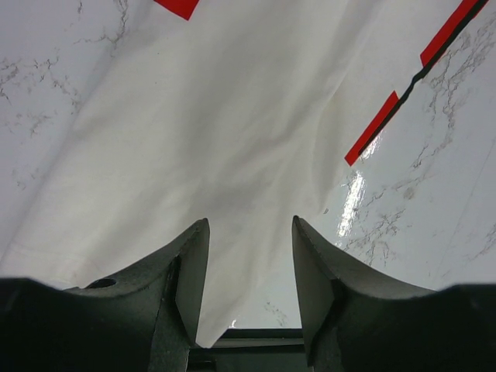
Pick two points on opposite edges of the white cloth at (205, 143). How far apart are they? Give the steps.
Actual span ~ 20.9 cm
Opposite edges: (98, 86), (324, 206)
Span in the image = sqrt((324 - 98)**2 + (206 - 86)**2) = 256 px
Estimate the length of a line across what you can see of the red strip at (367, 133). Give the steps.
Actual span ~ 7.1 cm
Opposite edges: (347, 162), (396, 95)
Span in the image = sqrt((396 - 347)**2 + (162 - 95)**2) = 83 px
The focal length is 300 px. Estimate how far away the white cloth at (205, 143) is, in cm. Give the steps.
Depth = focal length * actual span / span in the image = 300 * 20.9 / 256 = 24.5 cm
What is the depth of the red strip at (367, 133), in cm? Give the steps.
Depth = focal length * actual span / span in the image = 300 * 7.1 / 83 = 25.7 cm
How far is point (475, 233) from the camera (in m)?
0.342
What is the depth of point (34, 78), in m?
0.201
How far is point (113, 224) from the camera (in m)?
0.245
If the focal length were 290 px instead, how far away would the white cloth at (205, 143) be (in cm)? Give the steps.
Depth = focal length * actual span / span in the image = 290 * 20.9 / 256 = 23.7 cm
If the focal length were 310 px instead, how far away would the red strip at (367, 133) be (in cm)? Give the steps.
Depth = focal length * actual span / span in the image = 310 * 7.1 / 83 = 26.5 cm
